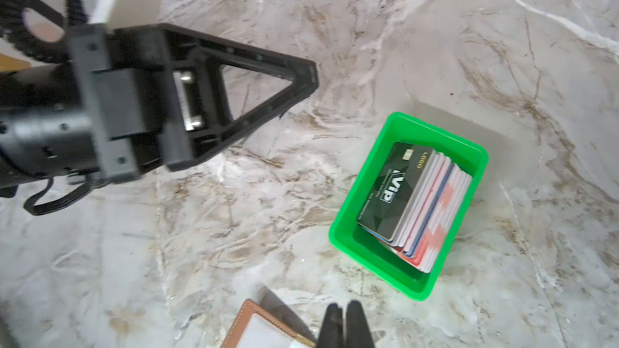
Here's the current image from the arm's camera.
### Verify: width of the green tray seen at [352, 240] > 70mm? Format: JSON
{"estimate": true}

